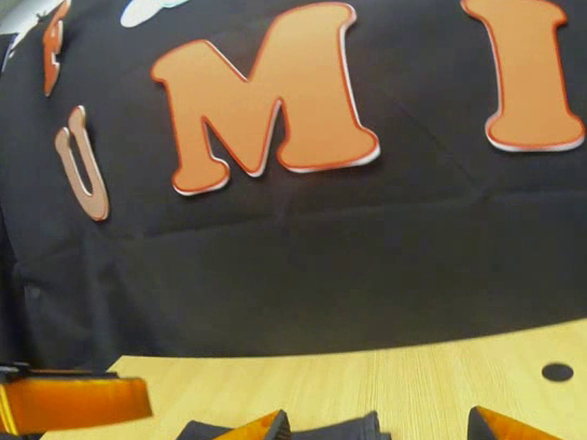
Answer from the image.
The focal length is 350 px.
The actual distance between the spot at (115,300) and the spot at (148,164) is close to 40 centimeters.
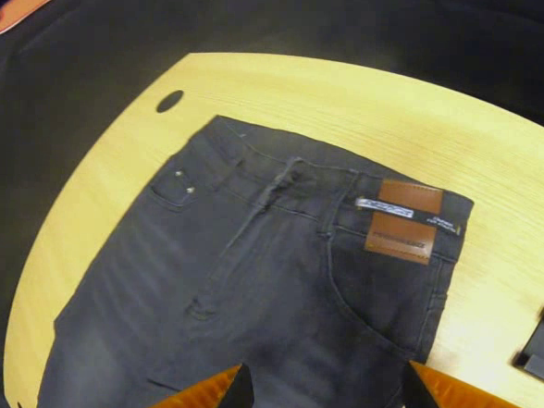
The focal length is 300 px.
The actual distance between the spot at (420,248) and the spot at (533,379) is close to 14 centimeters.
